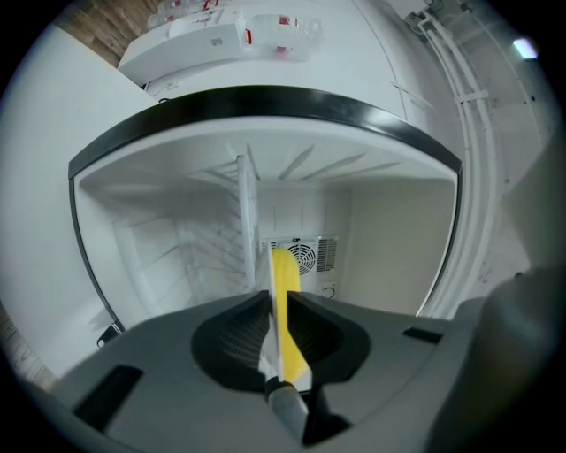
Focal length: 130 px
### what is distance of point column 183, row 239 to the camera
(in mm) A rough figure will do. Answer in JSON.
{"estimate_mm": 244}

### I want the one farther from the camera, point column 340, row 190 or point column 401, row 284. Answer in JSON.
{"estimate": "point column 340, row 190"}

### nearer the camera? point column 392, row 217 or point column 302, row 163
Answer in JSON.
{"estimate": "point column 302, row 163"}

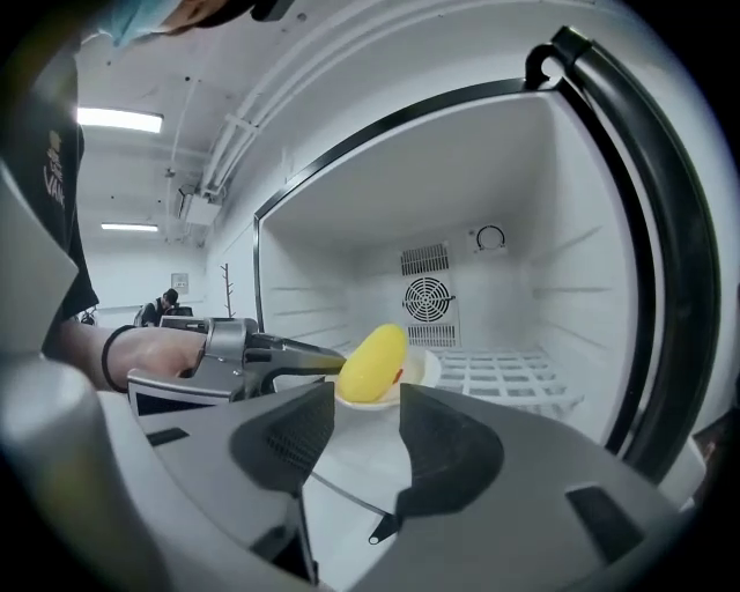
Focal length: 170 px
### what is distance of point column 442, row 204 to the camera
(in mm) A rough figure will do. Answer in JSON.
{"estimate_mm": 218}

### I want the one farther from the camera, point column 353, row 318 or point column 320, row 372. Answer in JSON.
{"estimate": "point column 353, row 318"}

### nearer the camera? point column 300, row 286 or point column 451, row 178
Answer in JSON.
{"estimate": "point column 451, row 178"}

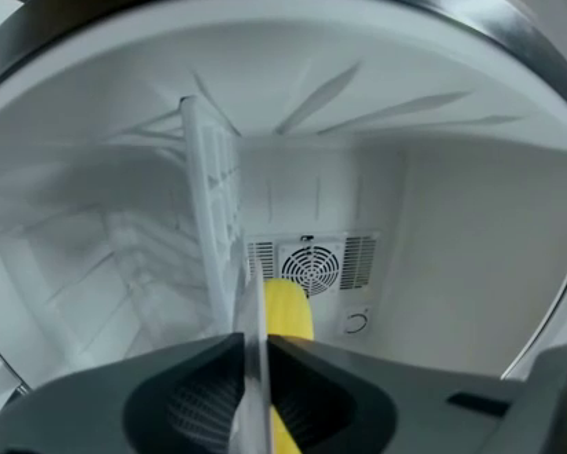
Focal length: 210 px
### what is distance of point column 262, row 372 to the camera
(in mm) A rough figure will do. Answer in JSON.
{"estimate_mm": 95}

### I want the one farther from the camera, point column 167, row 150 or point column 113, row 121. Answer in JSON.
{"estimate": "point column 167, row 150"}

### nearer the camera? point column 180, row 201 or point column 295, row 279
Answer in JSON.
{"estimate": "point column 180, row 201"}

